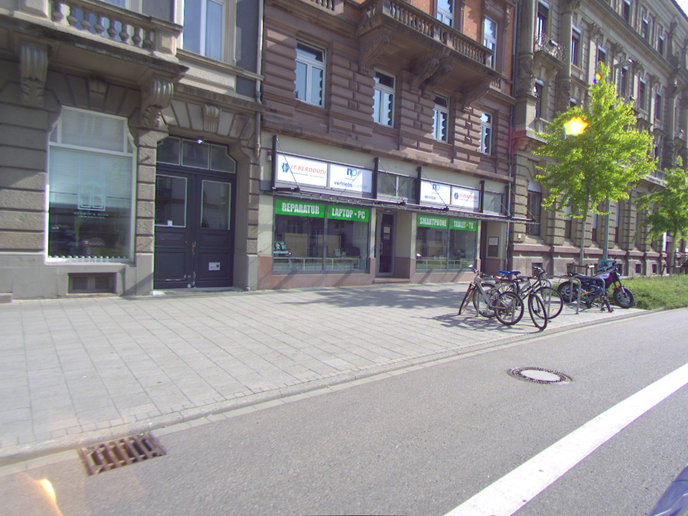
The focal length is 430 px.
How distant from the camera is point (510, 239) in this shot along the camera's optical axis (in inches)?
735

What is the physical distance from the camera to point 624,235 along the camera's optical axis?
2700 centimetres

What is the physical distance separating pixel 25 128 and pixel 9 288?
300 cm

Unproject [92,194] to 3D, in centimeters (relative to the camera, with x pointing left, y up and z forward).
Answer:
(552, 134, 956)

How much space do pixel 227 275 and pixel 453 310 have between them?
6179 mm

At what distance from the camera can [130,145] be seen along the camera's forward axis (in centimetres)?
996

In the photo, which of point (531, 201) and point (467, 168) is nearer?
point (467, 168)

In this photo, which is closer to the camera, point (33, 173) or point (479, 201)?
point (33, 173)

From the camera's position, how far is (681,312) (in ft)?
37.6

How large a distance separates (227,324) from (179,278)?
4.43 metres

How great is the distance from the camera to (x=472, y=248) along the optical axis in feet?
57.9

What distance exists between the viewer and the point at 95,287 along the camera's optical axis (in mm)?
9494

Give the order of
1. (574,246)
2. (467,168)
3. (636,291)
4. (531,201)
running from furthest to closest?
1. (574,246)
2. (531,201)
3. (467,168)
4. (636,291)

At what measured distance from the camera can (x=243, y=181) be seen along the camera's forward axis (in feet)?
38.2

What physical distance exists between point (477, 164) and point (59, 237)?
14297 mm

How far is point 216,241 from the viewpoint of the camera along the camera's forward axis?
11.6 m

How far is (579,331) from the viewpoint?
324 inches

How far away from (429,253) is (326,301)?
7.71m

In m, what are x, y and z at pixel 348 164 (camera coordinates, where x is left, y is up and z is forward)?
(-0.16, 2.80, 13.17)

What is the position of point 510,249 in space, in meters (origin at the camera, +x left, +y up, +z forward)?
(-7.42, 0.38, 18.79)

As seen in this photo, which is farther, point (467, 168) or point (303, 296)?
point (467, 168)

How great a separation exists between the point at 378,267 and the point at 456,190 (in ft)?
14.4

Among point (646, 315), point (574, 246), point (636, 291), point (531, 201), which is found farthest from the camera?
point (574, 246)
